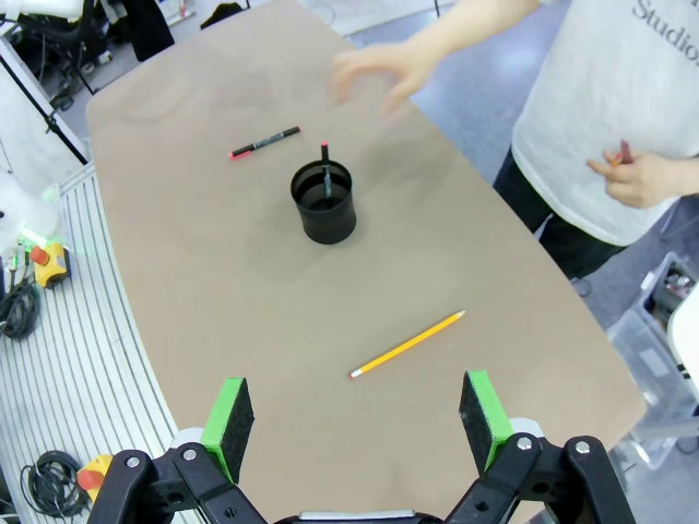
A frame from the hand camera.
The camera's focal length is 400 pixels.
**Depth estimate for pixel [323, 262], please. Give it in centimeters. Digits only.**
58.0

**What's the camera depth reading for pixel [407, 18]? Give it in centimeters. Digits only.**
220.6

**How far into the scene is pixel [89, 459], counting from the camera? Give it in centimeters. Digits only.**
60.8

**Estimate the distance that separates pixel [323, 262] and pixel [312, 63]. Give it in centimeters. Digits only.**
44.9

**Quick one: depth of pixel [224, 137]? Give it in centimeters. Digits only.**
68.6

**is pixel [312, 63] nearer to camera compared to pixel [246, 316]**
no

**Give me the depth of pixel [213, 337]. Give it in centimeters. Digits only.**
54.9

**Now find how far pixel [246, 316] is from pixel [407, 18]. Give it in centimeters. Digits only.**
243.3

